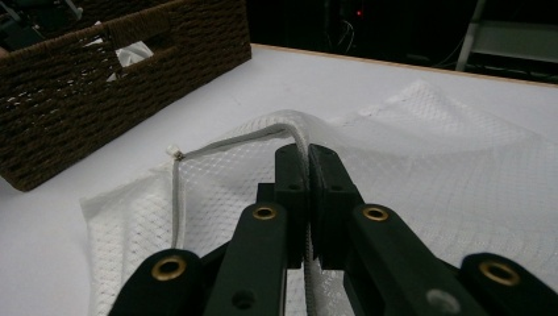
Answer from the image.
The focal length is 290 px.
Input: Looking at this photo, is the basket at [99, 86] farther from the camera than the spot at pixel [278, 261]? Answer yes or no.
Output: yes
Input: Is it the spot at pixel [137, 108] or the spot at pixel [399, 59] that's closer to the camera?
Output: the spot at pixel [137, 108]
Input: camera to the spot at pixel [327, 125] distance pls
Output: The depth is 0.313 m.
